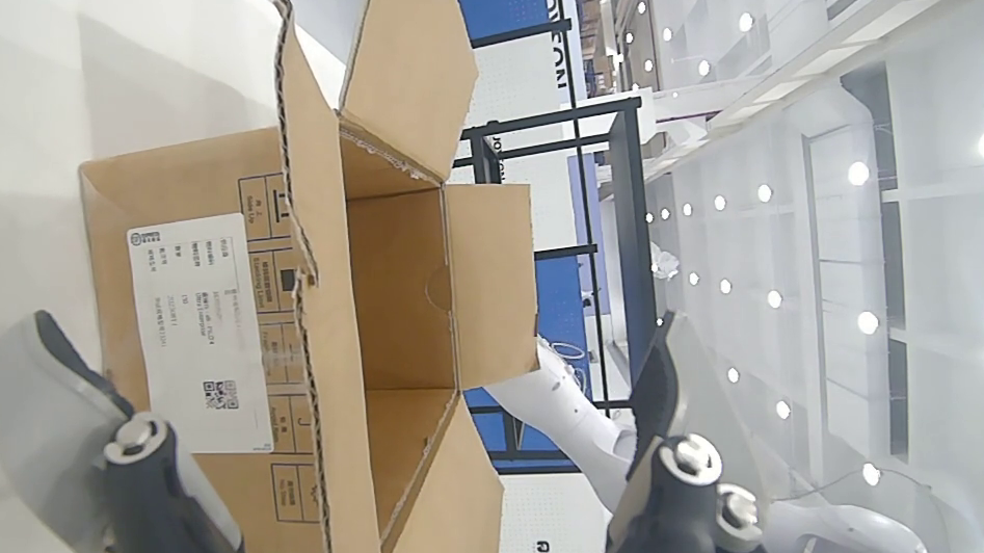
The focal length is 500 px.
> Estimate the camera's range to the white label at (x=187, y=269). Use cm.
Estimated at 26.4 cm.
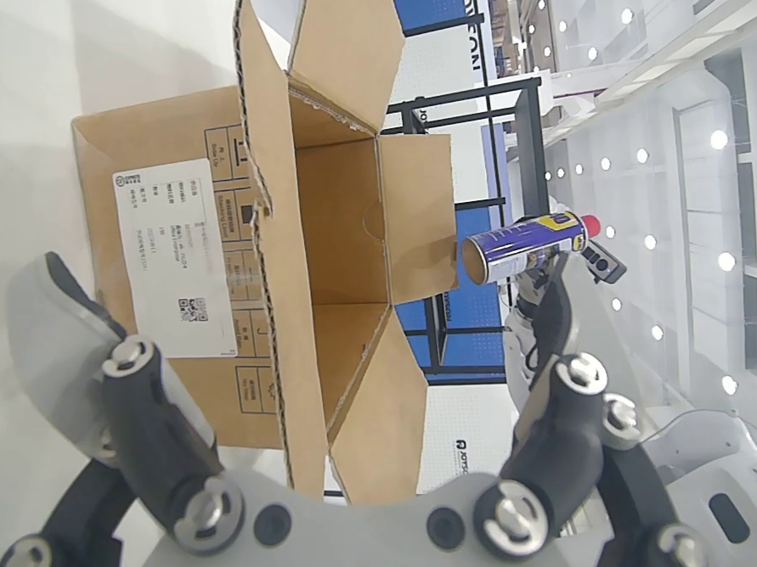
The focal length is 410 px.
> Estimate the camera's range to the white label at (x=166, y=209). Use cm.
Estimated at 26.3 cm.
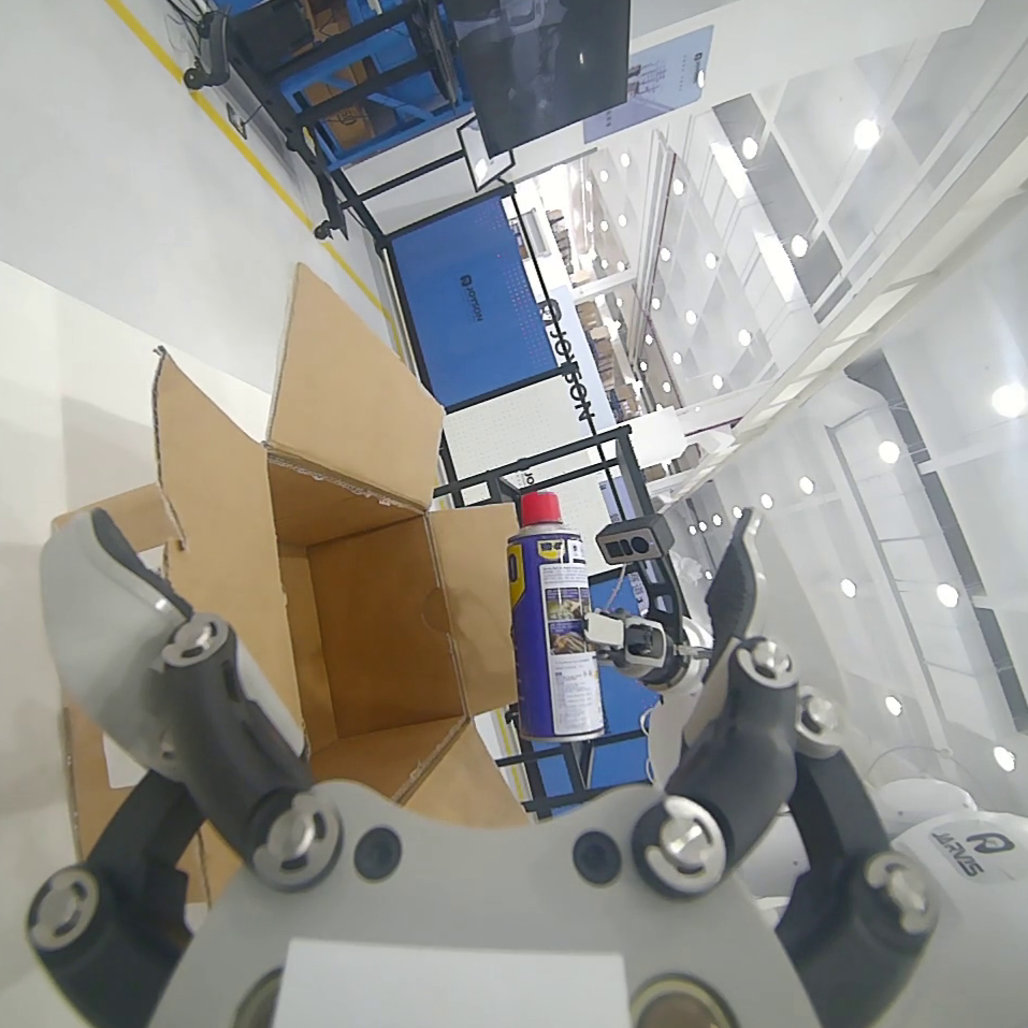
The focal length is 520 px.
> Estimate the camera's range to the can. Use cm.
Estimated at 40.3 cm.
